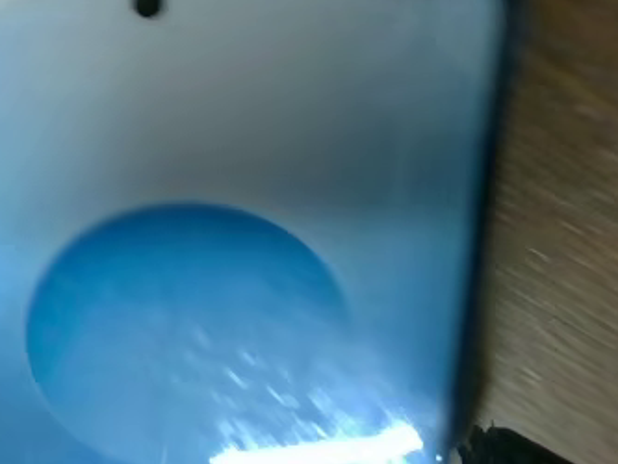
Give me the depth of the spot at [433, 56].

Approx. 8.4 centimeters.

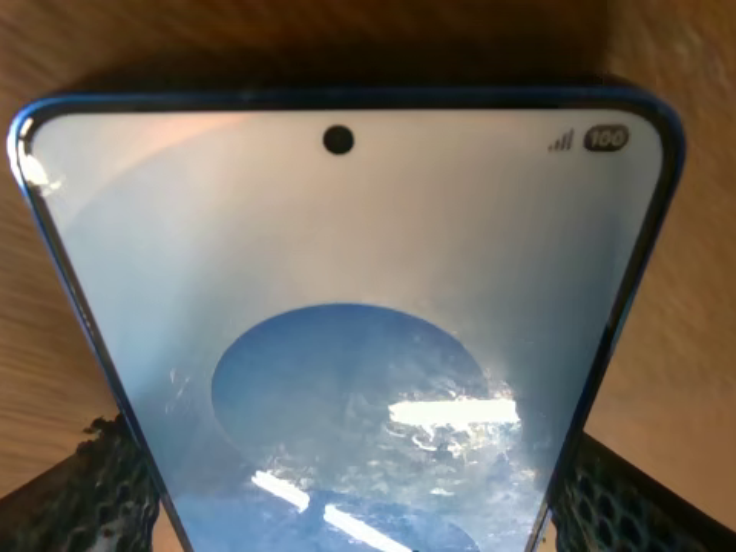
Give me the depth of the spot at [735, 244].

Approx. 9.2 centimeters.

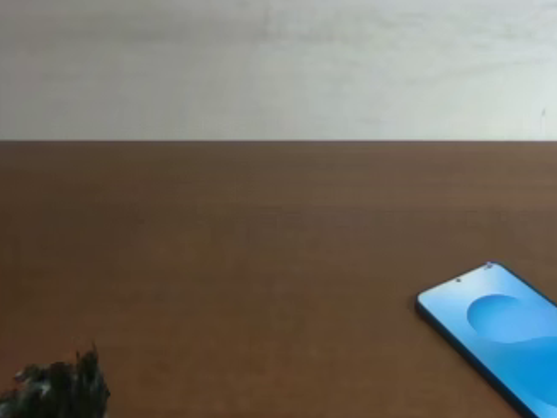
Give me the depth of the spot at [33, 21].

Approx. 64.1 centimeters.

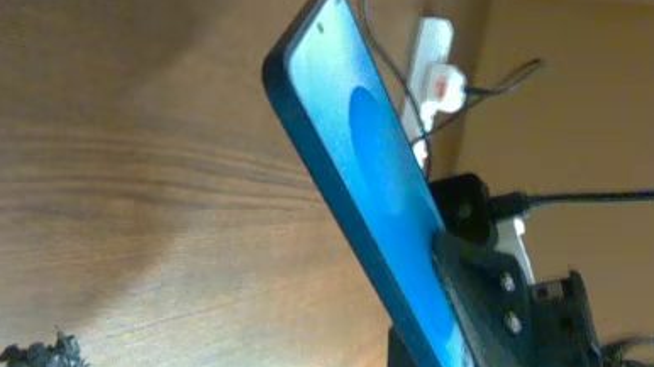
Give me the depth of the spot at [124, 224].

Approx. 27.7 centimeters.

